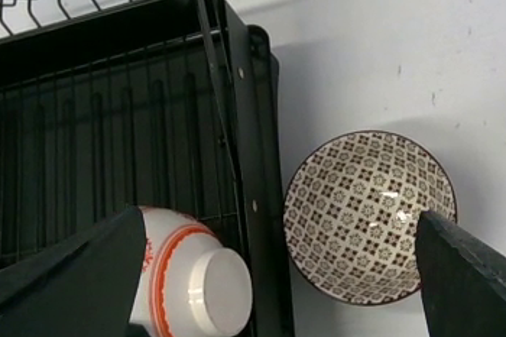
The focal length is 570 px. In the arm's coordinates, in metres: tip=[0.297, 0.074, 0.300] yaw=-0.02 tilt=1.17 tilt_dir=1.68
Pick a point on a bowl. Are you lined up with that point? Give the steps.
Bowl: at (357, 198)
Going straight down, the gripper lands at: (403, 277)
Gap right in the picture ≈ -0.035 m
Gap up in the picture ≈ 0.060 m
Picture right, in the arm's axes = (cos(yaw), sin(yaw)) = (cos(-0.02), sin(-0.02)) = (1.000, -0.020)
Picture up, in the arm's axes = (-sin(yaw), cos(yaw)) = (0.020, 1.000)
Move = gap right · picture right + gap up · picture up = -0.035 · (1.000, -0.020) + 0.060 · (0.020, 1.000) = (-0.034, 0.061) m
Goal = tip + move = (0.297, 0.074) + (-0.034, 0.061) = (0.263, 0.135) m
Length of the move = √((-0.034)² + 0.061²) = 0.070 m
Lined up (within 0.02 m)? 0.070 ≥ 0.02, so no
